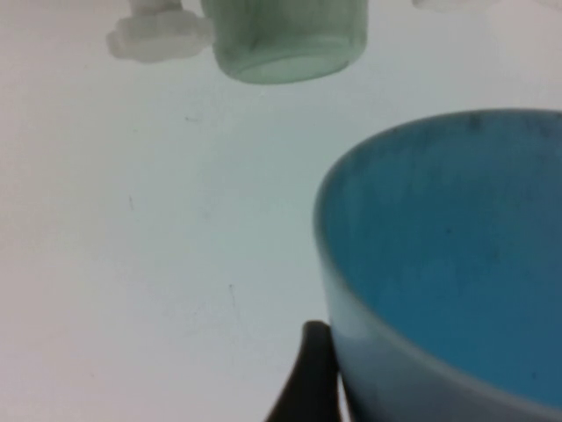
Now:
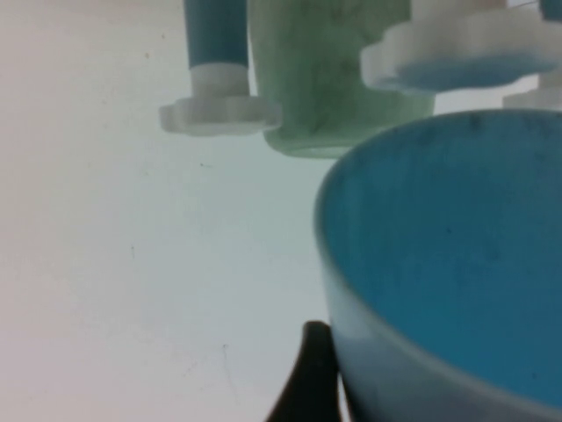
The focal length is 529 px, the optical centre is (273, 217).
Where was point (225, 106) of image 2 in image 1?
[157, 23]
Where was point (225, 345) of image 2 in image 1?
[230, 285]
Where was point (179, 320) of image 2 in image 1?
[184, 265]
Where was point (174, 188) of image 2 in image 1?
[161, 143]
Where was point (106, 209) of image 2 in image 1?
[102, 168]
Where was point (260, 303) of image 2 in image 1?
[257, 243]
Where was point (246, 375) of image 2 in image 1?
[253, 311]
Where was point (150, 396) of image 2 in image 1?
[167, 336]
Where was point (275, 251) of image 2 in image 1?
[265, 192]
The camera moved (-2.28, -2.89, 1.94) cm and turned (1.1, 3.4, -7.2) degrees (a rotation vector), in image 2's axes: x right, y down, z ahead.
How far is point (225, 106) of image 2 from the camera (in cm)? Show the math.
In image 1: (157, 23)
Lens distortion: small
Corrected for the turn = (157, 23) rotated by (-1.1, -3.4, 7.2) degrees = (150, 17)
Shift in y = 17 − 106 = -89 px
Pixels from centre = 17 − 217 = -200 px
Depth = (focal length × move down − pixels from centre × move ahead) / shift = (529 × (-2.89) − (-200) × 1.94) / (-89) = (-1528.81 − (-388)) / (-89) = -1140.81 / (-89) = 12.8 cm
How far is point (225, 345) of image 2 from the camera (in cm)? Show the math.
In image 1: (230, 285)
Lens distortion: small
Corrected for the turn = (230, 285) rotated by (-1.1, -3.4, 7.2) degrees = (189, 288)
Shift in y = 288 − 345 = -57 px
Pixels from centre = 288 − 217 = 71 px
Depth = (focal length × move down − pixels from centre × move ahead) / shift = (529 × (-2.89) − 71 × 1.94) / (-57) = (-1528.81 − 137.74) / (-57) = -1666.55 / (-57) = 29.2 cm
